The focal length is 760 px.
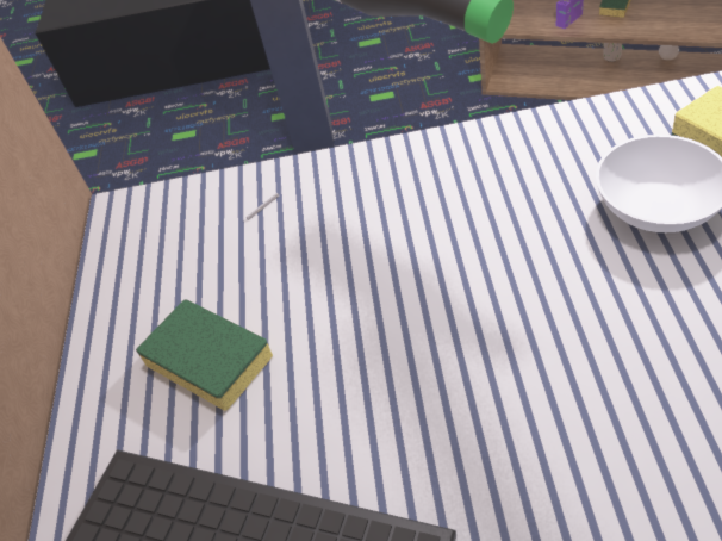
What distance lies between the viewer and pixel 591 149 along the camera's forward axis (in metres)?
0.84

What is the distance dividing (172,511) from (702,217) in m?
0.53

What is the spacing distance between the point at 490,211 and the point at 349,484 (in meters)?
0.33

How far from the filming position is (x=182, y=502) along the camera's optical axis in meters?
0.62

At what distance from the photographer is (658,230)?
715 mm

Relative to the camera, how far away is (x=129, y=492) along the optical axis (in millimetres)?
636

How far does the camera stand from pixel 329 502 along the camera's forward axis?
0.60 metres

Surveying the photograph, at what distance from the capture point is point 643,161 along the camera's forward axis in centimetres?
78.9

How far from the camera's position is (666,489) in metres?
0.58

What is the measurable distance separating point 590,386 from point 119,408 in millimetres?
424

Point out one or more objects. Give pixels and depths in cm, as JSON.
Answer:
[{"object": "bowl", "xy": [664, 182], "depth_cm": 78.2}]

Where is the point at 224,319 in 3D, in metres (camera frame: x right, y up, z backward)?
(-0.128, -0.047, -0.728)

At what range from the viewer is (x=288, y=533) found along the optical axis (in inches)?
23.32

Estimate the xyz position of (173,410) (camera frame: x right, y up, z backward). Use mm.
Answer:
(-170, -127, -703)

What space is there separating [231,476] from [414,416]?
161 millimetres
